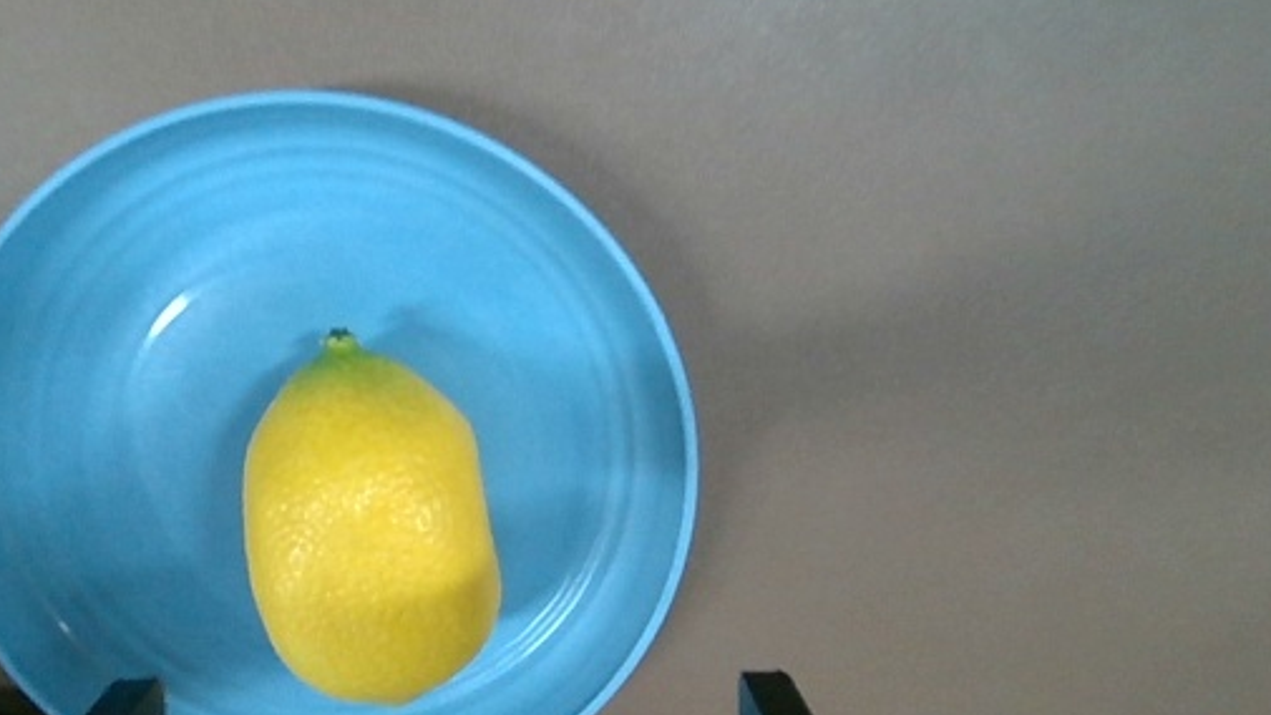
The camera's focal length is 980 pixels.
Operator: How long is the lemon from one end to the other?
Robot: Roughly 0.088 m.
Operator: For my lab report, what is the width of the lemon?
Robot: Roughly 0.055 m.
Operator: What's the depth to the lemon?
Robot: Roughly 0.212 m.
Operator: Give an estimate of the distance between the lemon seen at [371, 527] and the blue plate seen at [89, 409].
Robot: Roughly 0.092 m.
